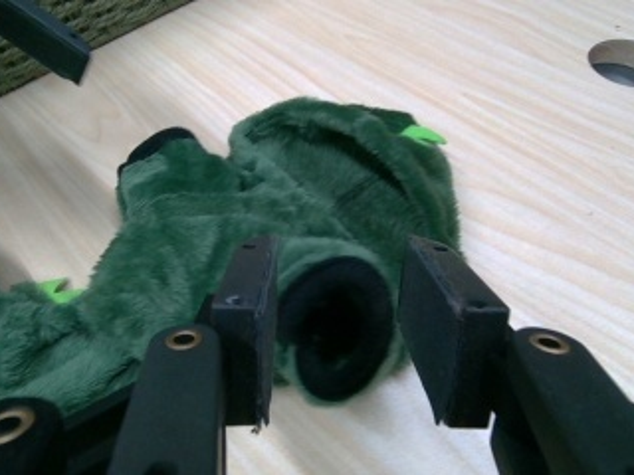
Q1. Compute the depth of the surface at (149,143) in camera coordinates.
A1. I'd estimate 20.8 centimeters.

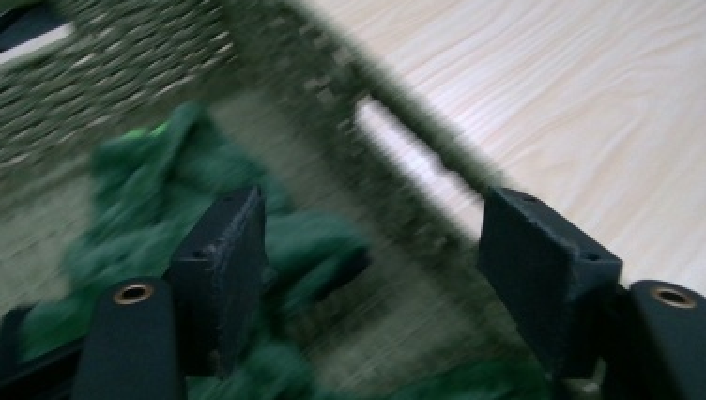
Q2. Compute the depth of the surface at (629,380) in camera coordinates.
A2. I'd estimate 6.4 centimeters.

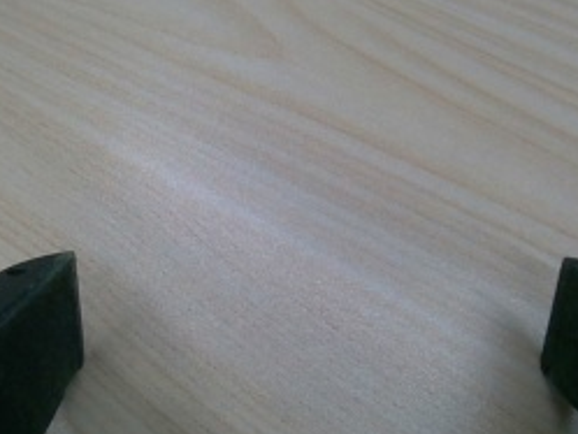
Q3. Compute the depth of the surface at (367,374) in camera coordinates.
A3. I'd estimate 9.7 centimeters.

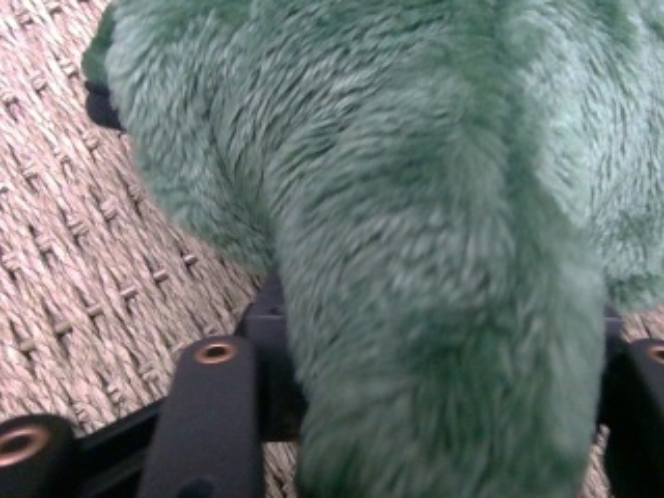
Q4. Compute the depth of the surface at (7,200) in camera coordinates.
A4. I'd estimate 15.1 centimeters.

